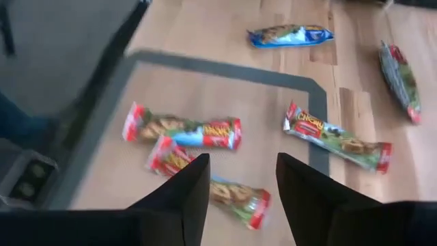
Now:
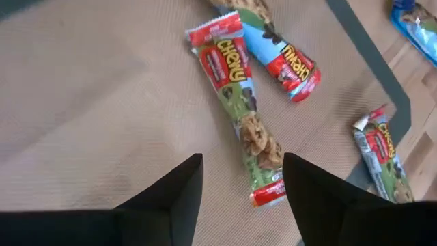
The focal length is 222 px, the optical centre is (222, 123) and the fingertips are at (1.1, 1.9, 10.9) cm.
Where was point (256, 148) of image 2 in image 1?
[226, 200]
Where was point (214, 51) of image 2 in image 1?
[166, 165]
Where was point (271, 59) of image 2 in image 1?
[202, 140]
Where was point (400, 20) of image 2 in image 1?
[263, 42]
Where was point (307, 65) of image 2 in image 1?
[224, 126]
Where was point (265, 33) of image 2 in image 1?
[186, 132]
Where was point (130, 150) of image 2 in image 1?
out of view
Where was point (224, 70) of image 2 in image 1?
[177, 170]
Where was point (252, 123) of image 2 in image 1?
[213, 188]
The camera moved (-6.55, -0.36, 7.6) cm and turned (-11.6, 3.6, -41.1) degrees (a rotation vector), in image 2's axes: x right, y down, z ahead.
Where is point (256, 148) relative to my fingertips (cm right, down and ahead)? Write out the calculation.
Same point in image 1: (226, 200)
Lens distortion: small
With the camera's turn undone = (226, 200) rotated by (11.6, -3.6, 41.1) degrees = (179, 136)
Disparity in x = 179 - 256 = -77 px
Pixels from centre = 179 - 222 = -43 px
Depth = (focal length × move right - pixels from centre × move ahead) / disparity = (222 × (-6.55) - (-43) × 7.6) / (-77) = (-1454.1 - (-326.8)) / (-77) = -1127.3 / (-77) = 14.6 cm
Right of the camera = (x - centre x) × depth / focal length = (256 - 222) × 14.6 / 222 = 2.2 cm
Down from the camera = (y - centre y) × depth / focal length = (148 - 123) × 14.6 / 222 = 1.6 cm
From the fingertips = (right, down, depth) - fingertips = (2.2, 1.6, 14.6) - (1.1, 1.9, 10.9) = (1.1, -0.3, 3.7) cm
Between the fingers? no
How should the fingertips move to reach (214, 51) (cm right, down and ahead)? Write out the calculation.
Same point in image 1: (166, 165)
Lens distortion: small
With the camera's turn undone = (166, 165) rotated by (11.6, -3.6, 41.1) degrees = (153, 71)
Disparity in x = 153 - 214 = -61 px
Pixels from centre = 153 - 222 = -69 px
Depth = (focal length × move right - pixels from centre × move ahead) / disparity = (222 × (-6.55) - (-69) × 7.6) / (-61) = (-1454.1 - (-524.4)) / (-61) = -929.7 / (-61) = 15.2 cm
Right of the camera = (x - centre x) × depth / focal length = (214 - 222) × 15.2 / 222 = -0.5 cm
Down from the camera = (y - centre y) × depth / focal length = (51 - 123) × 15.2 / 222 = -4.9 cm
From the fingertips = (right, down, depth) - fingertips = (-0.5, -4.9, 15.2) - (1.1, 1.9, 10.9) = (-1.6, -6.8, 4.3) cm
Between the fingers? no
